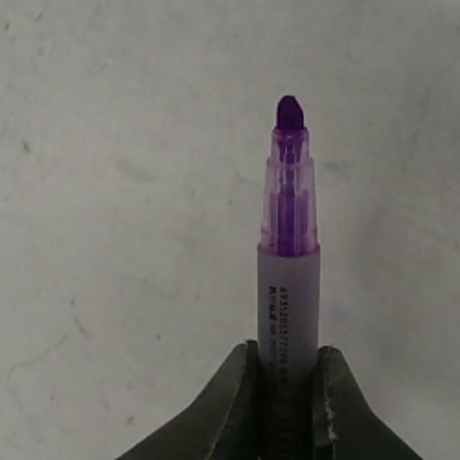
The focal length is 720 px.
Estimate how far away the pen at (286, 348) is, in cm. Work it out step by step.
True span ≈ 1.1 cm
Opposite edges: (258, 348), (317, 348)
Apparent span = 317 - 258 = 59 px
Distance from the camera = focal length · true span / apparent span = 720 · 1.1 / 59 = 13.4 cm
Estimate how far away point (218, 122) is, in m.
0.196
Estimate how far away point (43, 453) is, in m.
0.243
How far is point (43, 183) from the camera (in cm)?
21.6
